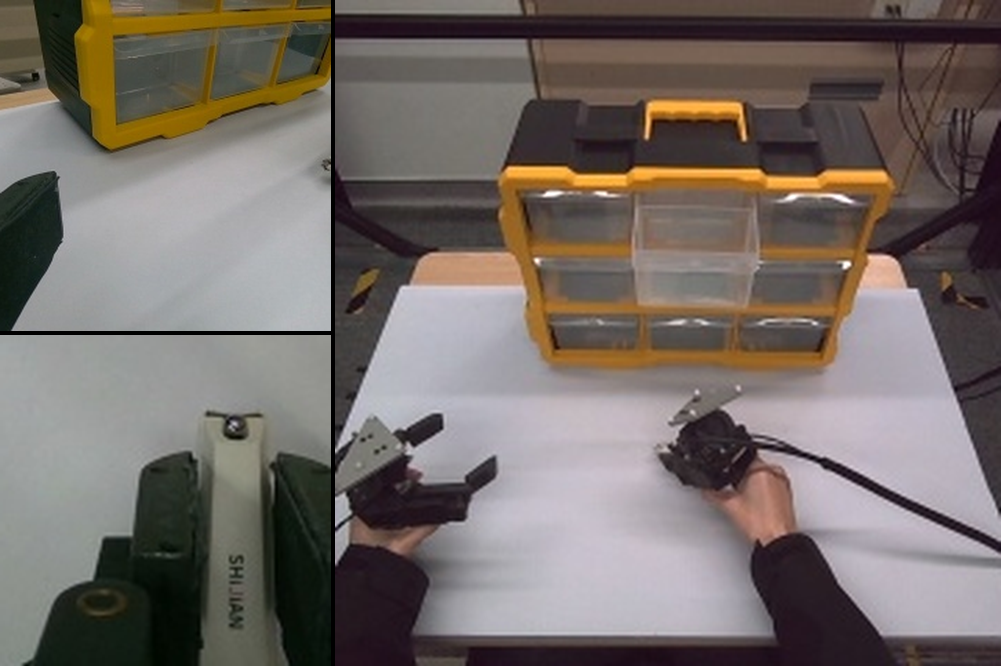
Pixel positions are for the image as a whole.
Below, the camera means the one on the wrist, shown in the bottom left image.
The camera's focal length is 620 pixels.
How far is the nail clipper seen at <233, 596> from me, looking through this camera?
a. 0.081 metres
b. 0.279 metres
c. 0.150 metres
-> a. 0.081 metres
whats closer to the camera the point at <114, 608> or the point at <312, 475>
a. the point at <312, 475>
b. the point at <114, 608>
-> b. the point at <114, 608>
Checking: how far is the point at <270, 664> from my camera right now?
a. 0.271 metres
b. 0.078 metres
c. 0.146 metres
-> b. 0.078 metres
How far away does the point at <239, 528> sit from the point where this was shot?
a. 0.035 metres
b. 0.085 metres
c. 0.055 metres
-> b. 0.085 metres
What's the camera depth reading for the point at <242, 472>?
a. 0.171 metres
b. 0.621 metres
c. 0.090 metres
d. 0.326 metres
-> c. 0.090 metres
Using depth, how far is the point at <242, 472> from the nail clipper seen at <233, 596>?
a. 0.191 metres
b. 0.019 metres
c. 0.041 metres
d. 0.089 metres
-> b. 0.019 metres
